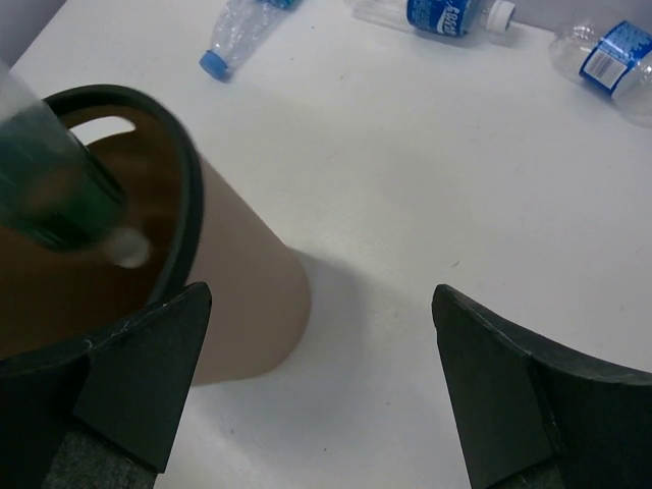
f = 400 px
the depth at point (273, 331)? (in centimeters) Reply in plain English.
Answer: It's about 35.0 centimetres away.
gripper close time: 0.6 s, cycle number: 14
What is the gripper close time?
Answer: 0.6 s
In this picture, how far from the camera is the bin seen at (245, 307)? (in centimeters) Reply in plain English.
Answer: 28.1 centimetres from the camera.
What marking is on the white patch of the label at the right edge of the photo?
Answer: A barcode
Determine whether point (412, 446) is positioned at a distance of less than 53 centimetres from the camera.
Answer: Yes.
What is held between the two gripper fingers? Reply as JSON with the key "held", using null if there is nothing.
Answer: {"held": null}
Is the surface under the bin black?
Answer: No, the surface is white.
